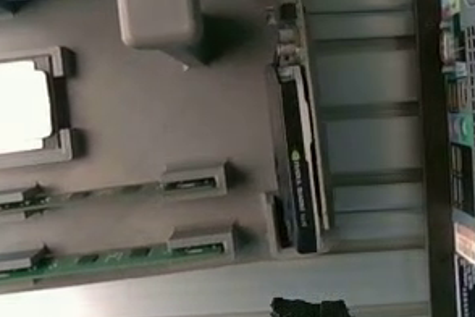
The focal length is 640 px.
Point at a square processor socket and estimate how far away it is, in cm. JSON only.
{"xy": [18, 96], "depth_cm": 35.3}
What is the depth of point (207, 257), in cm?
34.9
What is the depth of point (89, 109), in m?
0.368
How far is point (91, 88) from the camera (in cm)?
36.8
